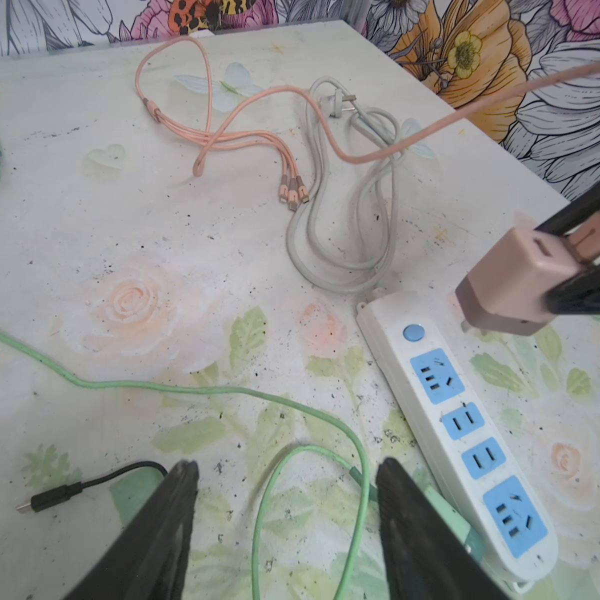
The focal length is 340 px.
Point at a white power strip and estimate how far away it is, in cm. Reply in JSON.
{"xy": [458, 431], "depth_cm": 23.6}
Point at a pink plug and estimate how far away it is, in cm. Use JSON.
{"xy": [511, 280], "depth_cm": 15.4}
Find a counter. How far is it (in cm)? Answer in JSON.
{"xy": [69, 249], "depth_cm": 27.0}
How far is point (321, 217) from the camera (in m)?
0.355
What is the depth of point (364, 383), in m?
0.270
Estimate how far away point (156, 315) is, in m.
0.259
